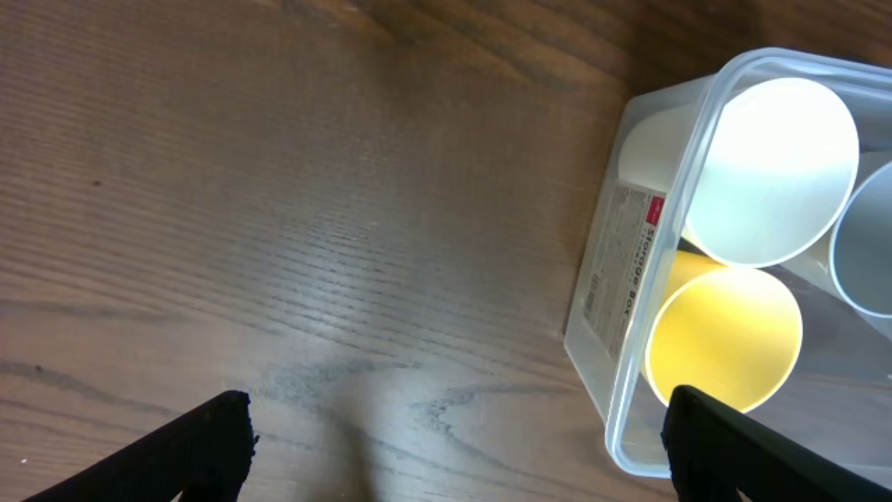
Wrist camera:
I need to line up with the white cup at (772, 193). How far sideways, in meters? Right 0.141 m
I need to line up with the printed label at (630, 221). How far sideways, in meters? Right 0.087 m
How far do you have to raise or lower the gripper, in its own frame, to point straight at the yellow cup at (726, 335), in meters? Down 0.072 m
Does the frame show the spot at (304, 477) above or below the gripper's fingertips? Below
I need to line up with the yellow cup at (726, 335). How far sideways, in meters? Right 0.148 m
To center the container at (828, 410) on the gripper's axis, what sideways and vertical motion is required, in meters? Right 0.283 m, down 0.181 m
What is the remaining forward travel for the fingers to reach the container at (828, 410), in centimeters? 17.8 cm
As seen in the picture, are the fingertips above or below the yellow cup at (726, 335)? Below
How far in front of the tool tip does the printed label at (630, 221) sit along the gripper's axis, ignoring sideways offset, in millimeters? 131 mm
